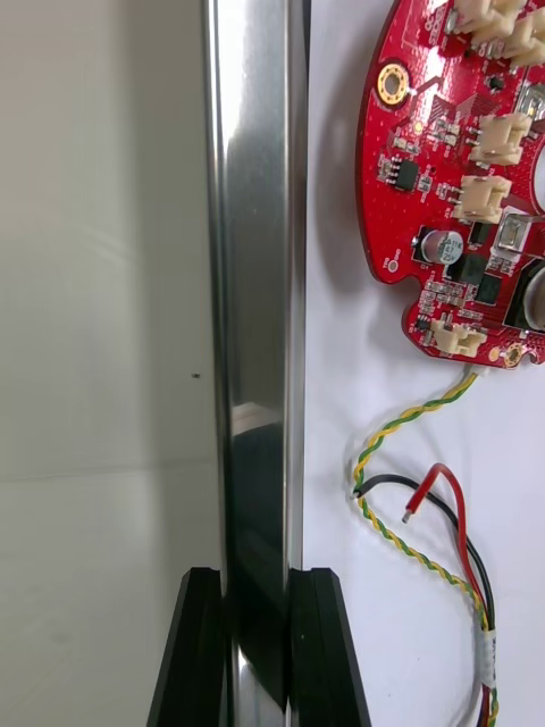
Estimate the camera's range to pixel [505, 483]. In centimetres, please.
~18.9 cm
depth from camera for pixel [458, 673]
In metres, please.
~0.216 m
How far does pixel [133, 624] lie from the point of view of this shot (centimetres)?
~16.5 cm
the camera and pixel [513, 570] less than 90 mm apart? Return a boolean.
false
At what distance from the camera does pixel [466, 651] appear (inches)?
~8.4 in
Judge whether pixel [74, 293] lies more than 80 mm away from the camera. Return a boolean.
true
